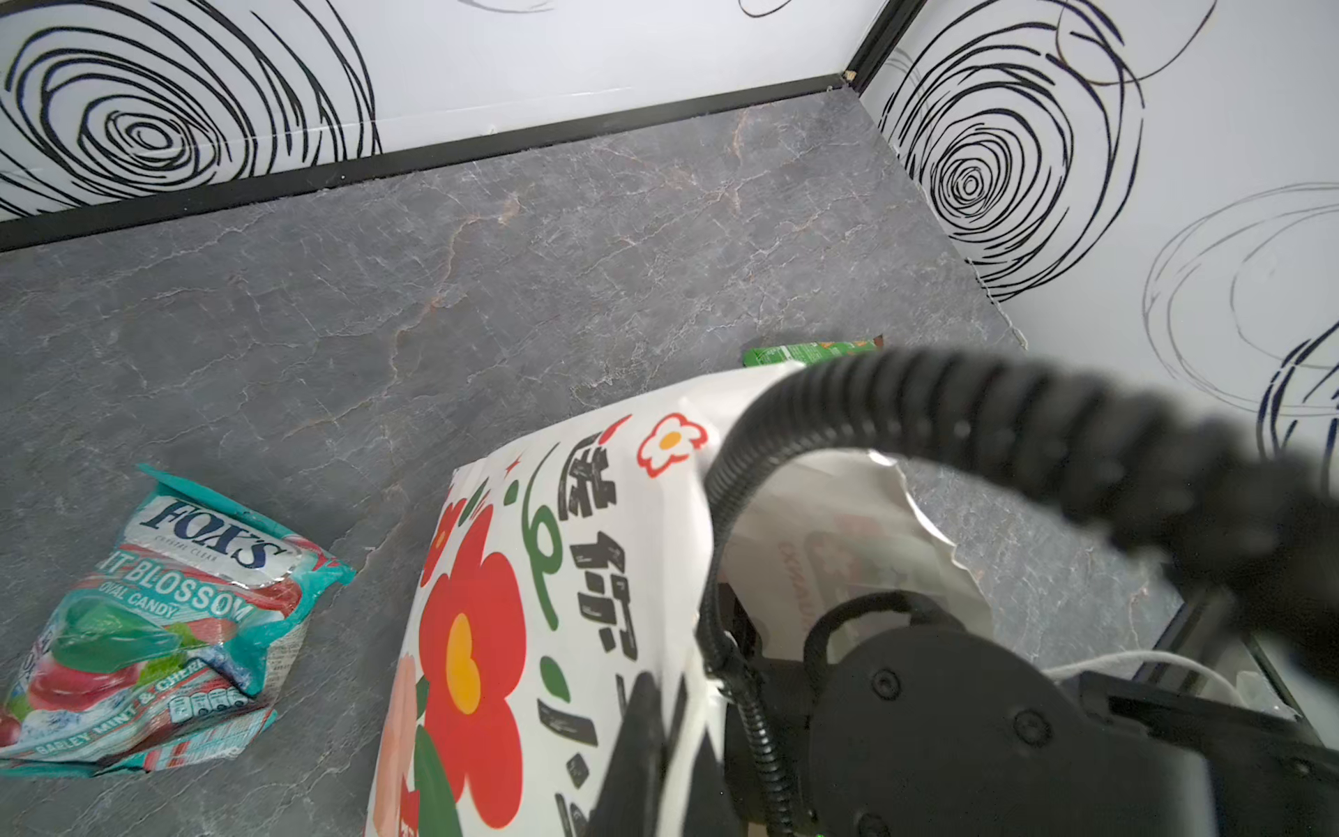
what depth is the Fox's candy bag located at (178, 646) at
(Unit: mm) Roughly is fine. 230mm.
